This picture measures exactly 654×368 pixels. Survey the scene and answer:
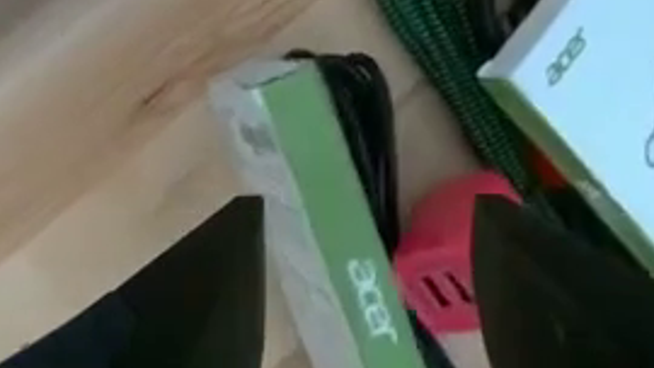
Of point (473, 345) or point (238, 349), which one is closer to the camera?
point (238, 349)

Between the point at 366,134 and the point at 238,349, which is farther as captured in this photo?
the point at 366,134

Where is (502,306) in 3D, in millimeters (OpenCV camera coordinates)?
(21, 14, 96)

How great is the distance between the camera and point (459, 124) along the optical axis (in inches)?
10.94

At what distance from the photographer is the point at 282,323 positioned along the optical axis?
279mm

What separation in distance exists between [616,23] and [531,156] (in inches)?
2.24

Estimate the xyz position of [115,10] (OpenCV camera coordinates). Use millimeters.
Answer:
(-69, -56, 247)

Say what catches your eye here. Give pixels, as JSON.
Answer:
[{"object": "green-black cord", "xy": [427, 37]}]

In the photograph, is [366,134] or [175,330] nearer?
[175,330]

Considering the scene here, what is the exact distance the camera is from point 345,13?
26.5cm

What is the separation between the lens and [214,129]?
26.1 centimetres

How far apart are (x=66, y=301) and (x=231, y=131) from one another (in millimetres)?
80

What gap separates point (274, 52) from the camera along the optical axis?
262 millimetres

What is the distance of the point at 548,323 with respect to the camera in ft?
0.271

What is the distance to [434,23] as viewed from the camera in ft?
0.840

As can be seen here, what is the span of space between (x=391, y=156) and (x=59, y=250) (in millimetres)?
112

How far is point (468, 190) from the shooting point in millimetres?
260

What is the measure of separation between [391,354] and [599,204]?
0.331 ft
